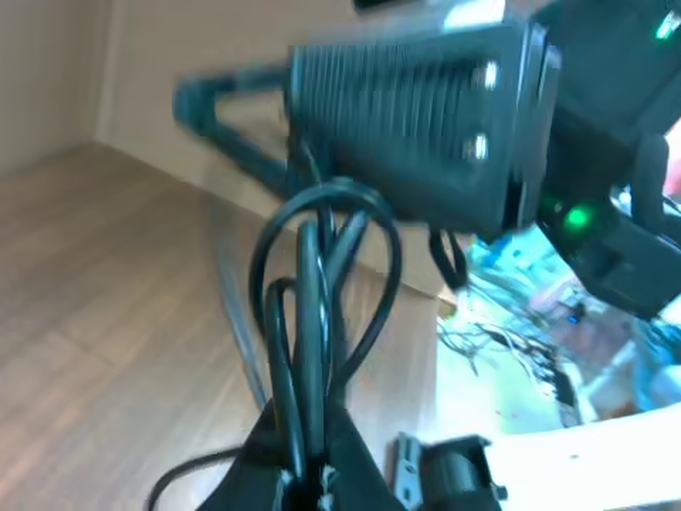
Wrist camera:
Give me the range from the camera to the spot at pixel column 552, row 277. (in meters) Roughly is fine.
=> Around 2.51 meters
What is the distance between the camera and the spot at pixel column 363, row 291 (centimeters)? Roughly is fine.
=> Around 88 centimeters
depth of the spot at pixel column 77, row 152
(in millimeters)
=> Around 882 millimeters
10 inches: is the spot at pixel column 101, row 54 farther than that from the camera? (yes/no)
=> Yes
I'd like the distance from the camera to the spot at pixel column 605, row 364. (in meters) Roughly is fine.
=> Around 2.53 meters
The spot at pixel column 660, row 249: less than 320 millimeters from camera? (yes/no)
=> Yes
